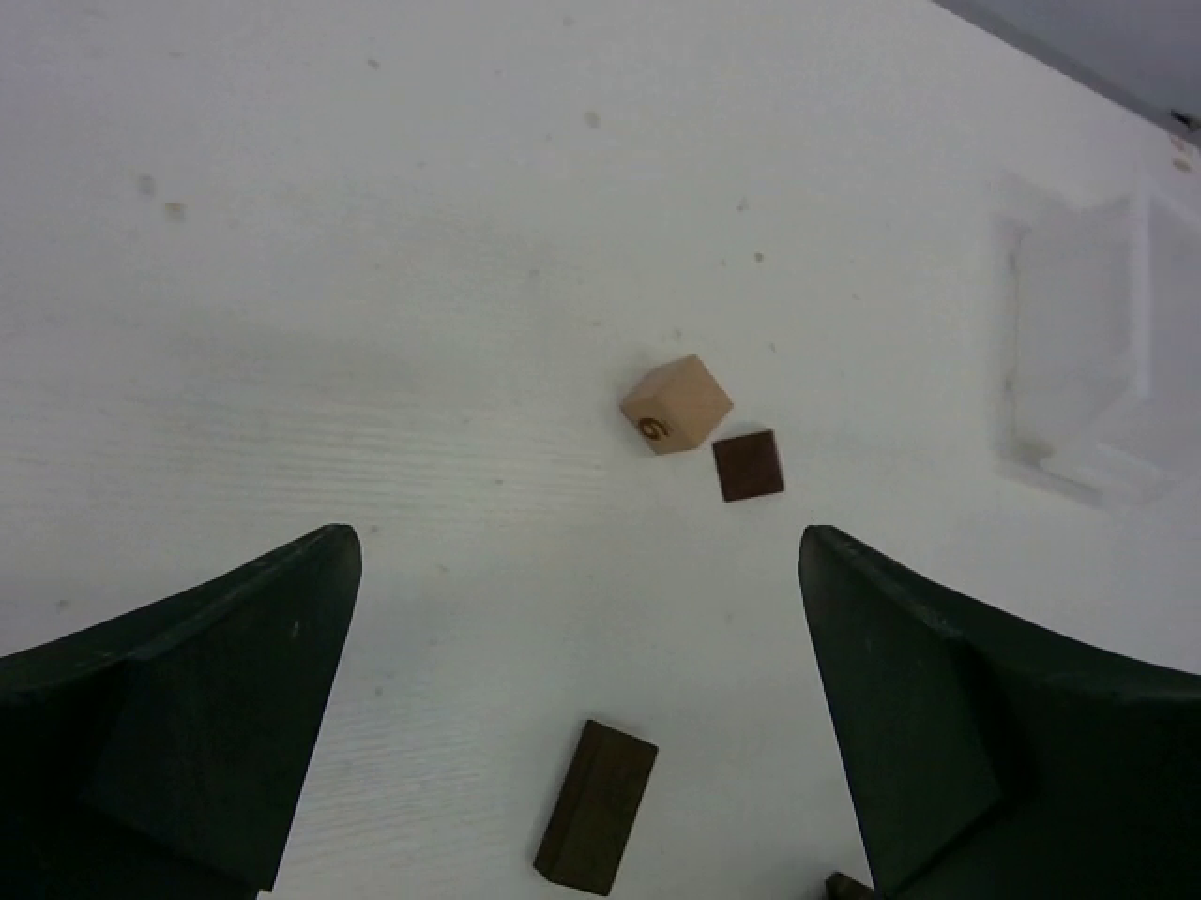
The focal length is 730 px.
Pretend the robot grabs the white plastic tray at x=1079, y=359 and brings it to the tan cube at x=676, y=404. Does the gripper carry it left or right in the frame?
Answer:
Left
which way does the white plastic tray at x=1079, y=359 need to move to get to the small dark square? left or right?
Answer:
Left
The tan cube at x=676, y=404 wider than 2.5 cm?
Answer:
Yep
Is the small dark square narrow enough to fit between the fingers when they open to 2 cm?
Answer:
Nope
